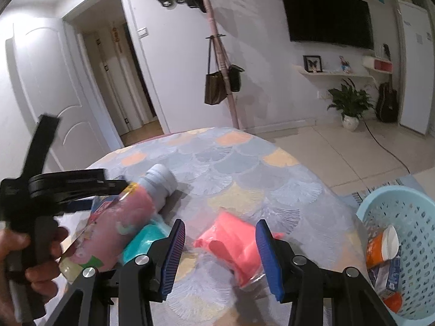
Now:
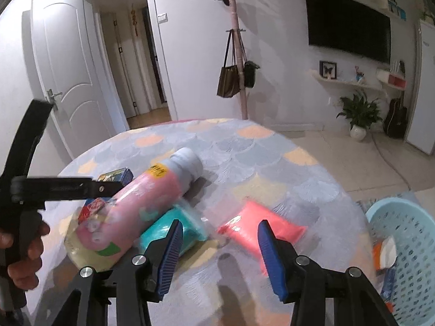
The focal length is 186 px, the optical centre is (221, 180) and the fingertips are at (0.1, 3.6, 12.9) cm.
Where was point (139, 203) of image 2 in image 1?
[115, 221]
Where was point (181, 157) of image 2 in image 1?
[154, 174]
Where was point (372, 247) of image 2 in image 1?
[366, 243]
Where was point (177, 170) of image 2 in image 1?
[150, 187]
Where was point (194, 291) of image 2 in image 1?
[176, 303]
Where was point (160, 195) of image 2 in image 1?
[134, 212]
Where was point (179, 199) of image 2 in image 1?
[154, 215]
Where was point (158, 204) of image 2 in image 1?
[133, 220]
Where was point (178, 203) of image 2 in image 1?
[153, 218]
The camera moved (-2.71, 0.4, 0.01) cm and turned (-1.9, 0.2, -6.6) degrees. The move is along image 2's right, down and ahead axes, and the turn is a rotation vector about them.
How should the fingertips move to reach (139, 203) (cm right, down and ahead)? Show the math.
In image 1: (115, 221)
Lens distortion: too large to triangulate
Estimated depth: about 15.6 cm
Right of the camera: about -7.5 cm
Down from the camera: about 2.1 cm
Offset = (right, down, depth) - fingertips = (-7.5, 2.1, 15.6) - (0.1, 3.6, 12.9) = (-7.6, -1.5, 2.7) cm
Is that point where the fingertips would close? no
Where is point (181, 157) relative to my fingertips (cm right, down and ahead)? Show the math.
In image 1: (154, 174)
Lens distortion: too large to triangulate
Estimated depth: about 19.9 cm
Right of the camera: about -4.4 cm
Down from the camera: about -2.6 cm
Offset = (right, down, depth) - fingertips = (-4.4, -2.6, 19.9) - (0.1, 3.6, 12.9) = (-4.5, -6.2, 7.0) cm
Is that point where the fingertips would close? no
